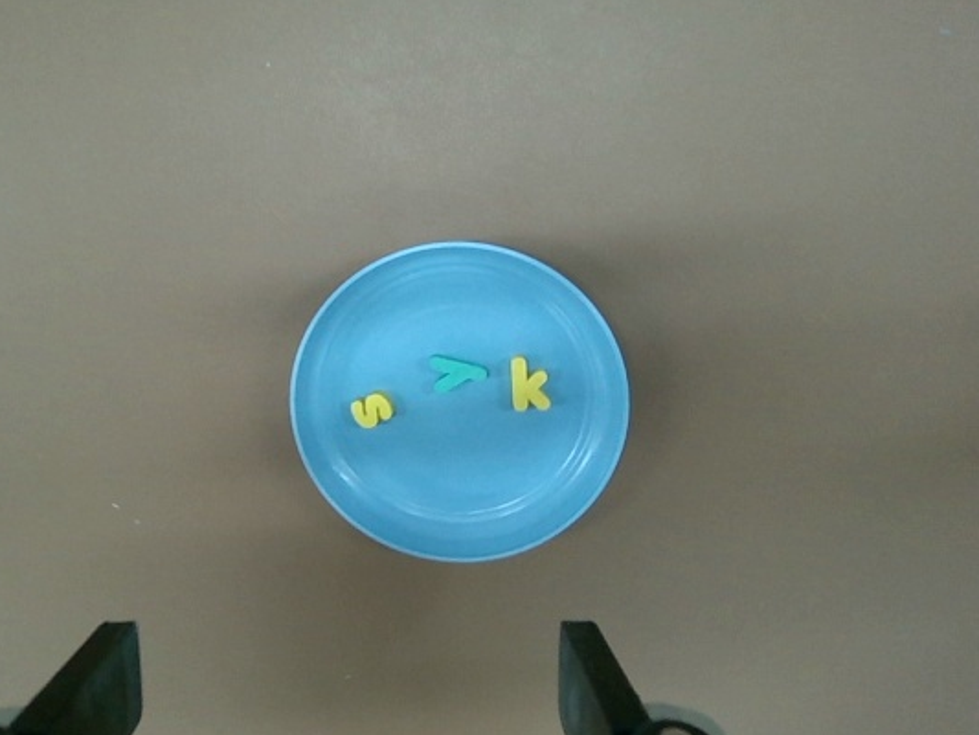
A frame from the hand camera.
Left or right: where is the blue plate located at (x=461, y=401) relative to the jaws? Right
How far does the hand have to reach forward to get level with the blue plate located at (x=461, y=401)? 27.1 centimetres
